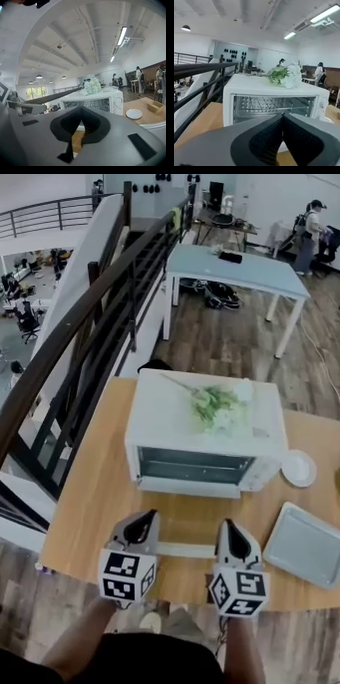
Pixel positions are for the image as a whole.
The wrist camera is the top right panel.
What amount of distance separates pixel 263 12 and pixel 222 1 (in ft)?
6.797

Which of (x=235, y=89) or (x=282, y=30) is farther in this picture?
(x=282, y=30)

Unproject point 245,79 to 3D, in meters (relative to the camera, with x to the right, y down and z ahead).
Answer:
(-0.048, -0.015, 0.388)

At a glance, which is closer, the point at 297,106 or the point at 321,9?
the point at 297,106

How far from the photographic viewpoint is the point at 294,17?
313.5 centimetres

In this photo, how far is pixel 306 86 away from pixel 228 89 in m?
0.323

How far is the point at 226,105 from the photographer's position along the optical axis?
26.3 centimetres

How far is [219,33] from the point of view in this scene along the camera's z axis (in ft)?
16.859

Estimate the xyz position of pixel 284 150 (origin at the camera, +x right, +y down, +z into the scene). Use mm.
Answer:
(91, 272, 314)

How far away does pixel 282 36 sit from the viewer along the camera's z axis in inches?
205.88

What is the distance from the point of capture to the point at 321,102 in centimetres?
32.0

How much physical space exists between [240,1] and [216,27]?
2663 millimetres

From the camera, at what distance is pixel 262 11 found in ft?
11.593

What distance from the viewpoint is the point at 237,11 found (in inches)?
157.49

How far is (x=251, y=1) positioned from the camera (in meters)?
2.977

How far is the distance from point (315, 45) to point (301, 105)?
15.659 feet

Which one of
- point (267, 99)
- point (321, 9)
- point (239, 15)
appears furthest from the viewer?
point (239, 15)

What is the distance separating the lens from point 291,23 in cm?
371.9

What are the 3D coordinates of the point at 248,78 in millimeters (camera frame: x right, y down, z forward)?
(-40, -18, 408)

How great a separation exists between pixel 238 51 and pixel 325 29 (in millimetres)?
5134

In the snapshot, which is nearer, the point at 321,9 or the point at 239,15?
the point at 321,9

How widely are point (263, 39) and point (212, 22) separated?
11.161 feet

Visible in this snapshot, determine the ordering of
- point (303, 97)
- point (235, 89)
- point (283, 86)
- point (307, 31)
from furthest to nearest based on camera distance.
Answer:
1. point (307, 31)
2. point (303, 97)
3. point (283, 86)
4. point (235, 89)
